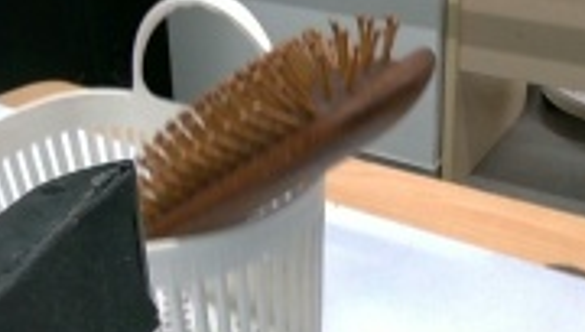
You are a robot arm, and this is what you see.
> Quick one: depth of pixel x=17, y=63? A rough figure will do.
around 166 cm
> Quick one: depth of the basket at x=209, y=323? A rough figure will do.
around 26 cm
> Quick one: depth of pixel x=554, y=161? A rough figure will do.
around 174 cm
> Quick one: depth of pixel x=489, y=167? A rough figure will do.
around 174 cm
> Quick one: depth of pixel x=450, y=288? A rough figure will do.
around 37 cm
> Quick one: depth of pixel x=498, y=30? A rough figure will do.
around 141 cm
